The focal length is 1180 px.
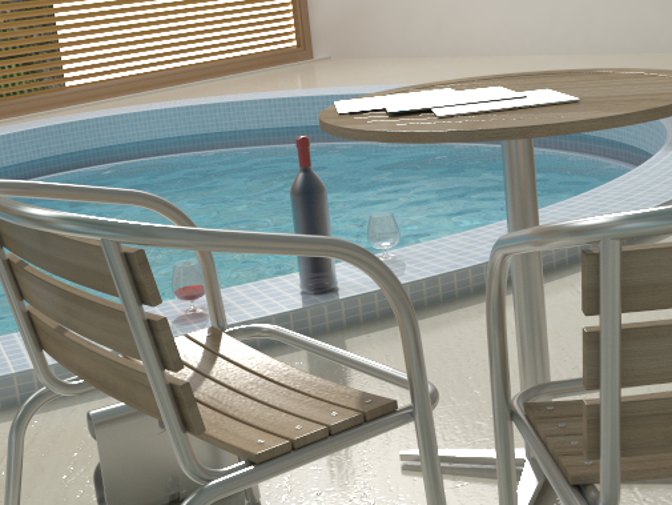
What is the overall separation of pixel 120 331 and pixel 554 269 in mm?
2197

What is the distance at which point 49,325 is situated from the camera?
1.82 m

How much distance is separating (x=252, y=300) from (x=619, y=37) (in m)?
6.47

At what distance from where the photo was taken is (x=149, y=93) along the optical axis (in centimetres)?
966

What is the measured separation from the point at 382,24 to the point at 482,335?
791 centimetres

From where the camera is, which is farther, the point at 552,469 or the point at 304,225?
the point at 304,225

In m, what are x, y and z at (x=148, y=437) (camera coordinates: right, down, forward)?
(-0.35, 0.34, 2.24)

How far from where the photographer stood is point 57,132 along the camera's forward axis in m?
7.76

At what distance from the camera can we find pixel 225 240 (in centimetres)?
146

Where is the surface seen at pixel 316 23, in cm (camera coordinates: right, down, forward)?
(-19, -218, 1118)

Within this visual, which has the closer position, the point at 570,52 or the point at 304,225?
the point at 304,225

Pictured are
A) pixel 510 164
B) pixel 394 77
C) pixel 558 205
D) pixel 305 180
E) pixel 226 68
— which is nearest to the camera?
pixel 510 164

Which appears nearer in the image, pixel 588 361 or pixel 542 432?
pixel 588 361

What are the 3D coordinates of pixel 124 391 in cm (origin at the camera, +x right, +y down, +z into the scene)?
(-29, 19, 164)

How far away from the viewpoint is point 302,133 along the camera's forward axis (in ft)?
26.3

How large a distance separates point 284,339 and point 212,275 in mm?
174

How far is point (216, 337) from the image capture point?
2.09 metres

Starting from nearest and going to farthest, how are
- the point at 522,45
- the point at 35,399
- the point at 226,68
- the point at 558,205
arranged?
1. the point at 35,399
2. the point at 558,205
3. the point at 522,45
4. the point at 226,68

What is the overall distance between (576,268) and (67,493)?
5.71 ft

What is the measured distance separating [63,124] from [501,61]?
11.7ft

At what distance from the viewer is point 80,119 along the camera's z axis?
25.7ft

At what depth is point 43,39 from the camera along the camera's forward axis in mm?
9461

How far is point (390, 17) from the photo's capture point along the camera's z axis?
415 inches
